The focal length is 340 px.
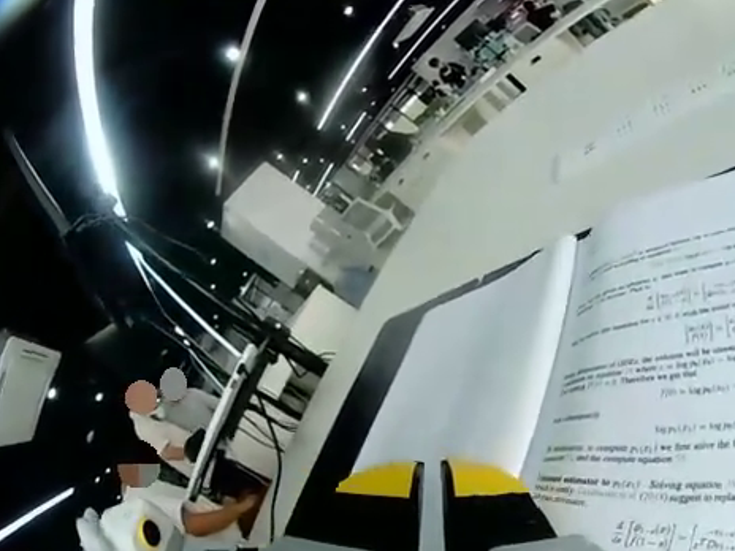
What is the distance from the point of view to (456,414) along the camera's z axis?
0.19 metres

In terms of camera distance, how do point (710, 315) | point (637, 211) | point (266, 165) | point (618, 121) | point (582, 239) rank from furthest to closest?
point (266, 165) > point (618, 121) > point (582, 239) > point (637, 211) > point (710, 315)

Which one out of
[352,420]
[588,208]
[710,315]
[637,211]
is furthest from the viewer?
[352,420]

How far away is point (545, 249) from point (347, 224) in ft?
11.24

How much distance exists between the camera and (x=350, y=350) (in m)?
0.53

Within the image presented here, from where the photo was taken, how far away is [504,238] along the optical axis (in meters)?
0.30

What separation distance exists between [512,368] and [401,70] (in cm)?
550.6

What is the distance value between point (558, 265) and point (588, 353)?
0.258ft

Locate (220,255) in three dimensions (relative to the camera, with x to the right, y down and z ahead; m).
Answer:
(-2.291, -0.357, 4.877)

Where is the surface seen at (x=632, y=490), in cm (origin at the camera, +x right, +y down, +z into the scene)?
(8.3, 6.8, 6.5)

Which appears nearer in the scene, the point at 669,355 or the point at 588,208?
the point at 669,355

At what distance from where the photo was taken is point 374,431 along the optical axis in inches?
10.86

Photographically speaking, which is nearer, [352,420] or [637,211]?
[637,211]

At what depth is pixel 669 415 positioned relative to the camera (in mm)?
70

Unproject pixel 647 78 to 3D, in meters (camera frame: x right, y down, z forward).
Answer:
(0.293, -0.243, 0.228)

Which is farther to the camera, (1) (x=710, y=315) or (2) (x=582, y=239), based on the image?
(2) (x=582, y=239)

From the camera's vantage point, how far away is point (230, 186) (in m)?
4.49

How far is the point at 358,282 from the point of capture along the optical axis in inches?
159.50

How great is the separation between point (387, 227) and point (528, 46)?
6.926ft

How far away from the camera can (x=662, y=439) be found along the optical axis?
0.219ft

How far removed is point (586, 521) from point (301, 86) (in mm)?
4932

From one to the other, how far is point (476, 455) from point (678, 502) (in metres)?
0.11

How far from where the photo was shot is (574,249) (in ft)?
0.59
